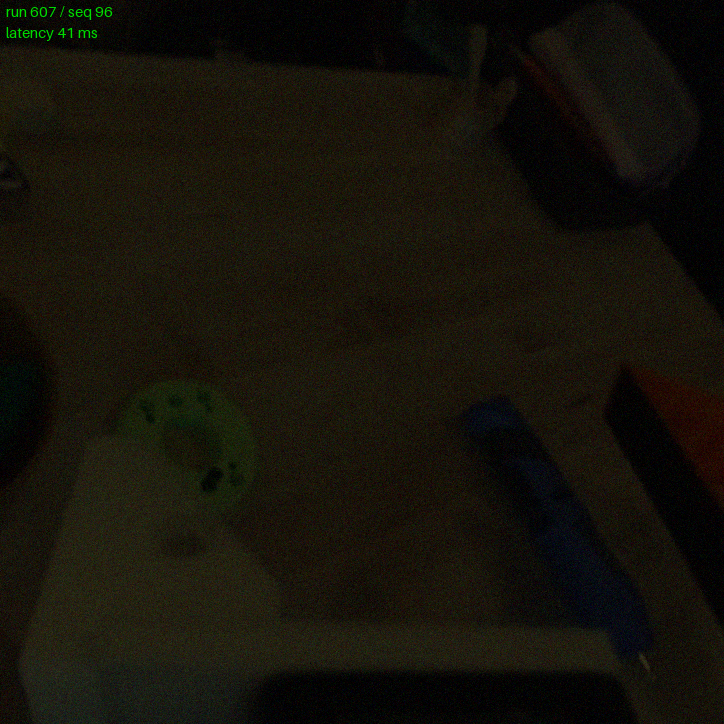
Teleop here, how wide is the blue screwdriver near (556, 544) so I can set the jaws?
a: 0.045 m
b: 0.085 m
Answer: a
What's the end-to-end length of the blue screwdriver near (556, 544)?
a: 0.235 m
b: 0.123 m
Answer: a
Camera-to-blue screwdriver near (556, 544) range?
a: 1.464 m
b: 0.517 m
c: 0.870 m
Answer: b
